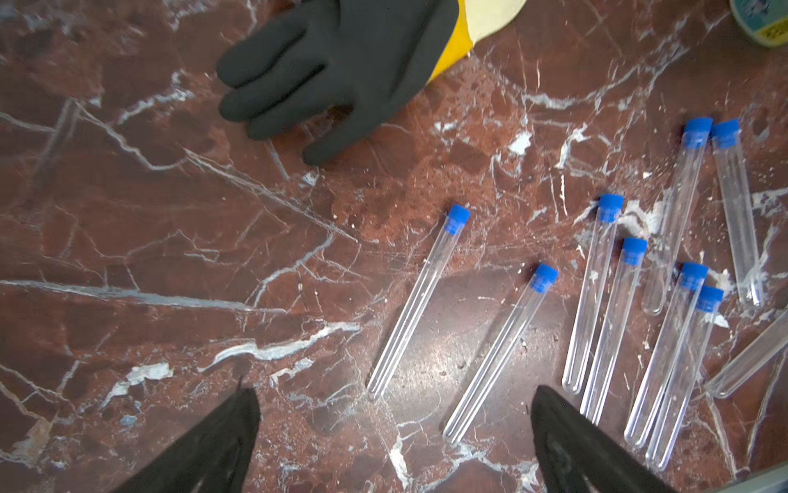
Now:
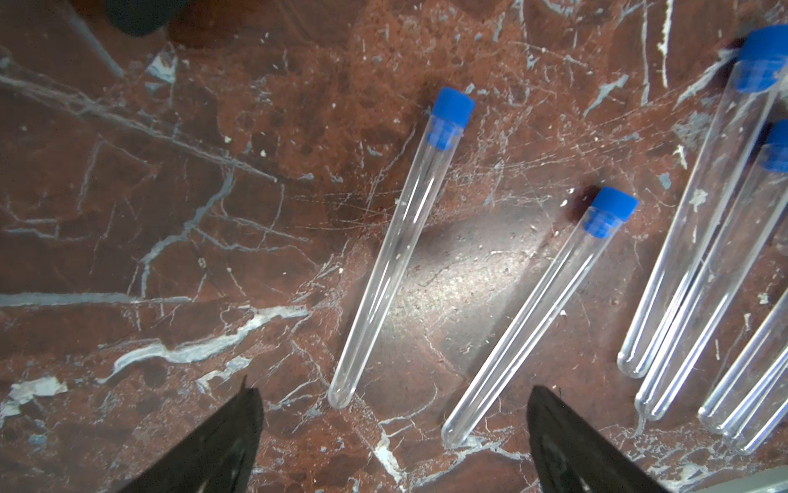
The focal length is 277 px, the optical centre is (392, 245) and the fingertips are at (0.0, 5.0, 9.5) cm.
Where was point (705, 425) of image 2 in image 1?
[630, 444]
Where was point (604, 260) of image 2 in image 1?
[545, 309]
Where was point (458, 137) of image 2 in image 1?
[461, 229]
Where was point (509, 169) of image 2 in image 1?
[488, 248]
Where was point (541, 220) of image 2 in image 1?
[507, 280]
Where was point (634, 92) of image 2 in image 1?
[551, 216]
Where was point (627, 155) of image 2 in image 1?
[552, 248]
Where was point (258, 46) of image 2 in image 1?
[362, 174]
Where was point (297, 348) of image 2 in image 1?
[348, 354]
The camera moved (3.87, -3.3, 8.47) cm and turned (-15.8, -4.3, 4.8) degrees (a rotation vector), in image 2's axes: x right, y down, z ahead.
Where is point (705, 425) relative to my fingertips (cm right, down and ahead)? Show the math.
Match in image 1: (630, 444)
Lens distortion: small
With the camera's turn undone = (630, 444) rotated by (15.8, 4.3, -4.8) degrees = (644, 335)
Shift in y = 335 − 425 = -90 px
Pixels from centre = 335 − 245 = 90 px
Depth = (focal length × move down − pixels from centre × move ahead) ÷ shift = (277 × (-3.3) − 90 × 8.47) ÷ (-90) = (-914.1 − 762.3) ÷ (-90) = -1676.4 ÷ (-90) = 18.6 cm
Right of the camera ≈ 21.2 cm
Down from the camera ≈ 11.3 cm
Offset = (right, down, depth) − fingertips = (21.2, 11.3, 18.6) − (0.0, 5.0, 9.5) = (21.2, 6.3, 9.1) cm
If I closed now, would that point be between the fingertips? no
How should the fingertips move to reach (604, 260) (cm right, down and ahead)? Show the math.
Match in image 1: (545, 309)
Lens distortion: small, but non-square pixels can throw off triangulation
Estimated depth ≈ 14.5 cm
Right of the camera = (x − centre x) × depth ÷ focal length = (604 − 392) × 14.5 ÷ 277 = 11.1 cm
Down from the camera = (y − centre y) × depth ÷ focal length = (260 − 245) × 14.5 ÷ 277 = 0.8 cm
Offset = (right, down, depth) − fingertips = (11.1, 0.8, 14.5) − (0.0, 5.0, 9.5) = (11.1, -4.2, 5.0) cm
If I closed now, would that point be between the fingertips? no
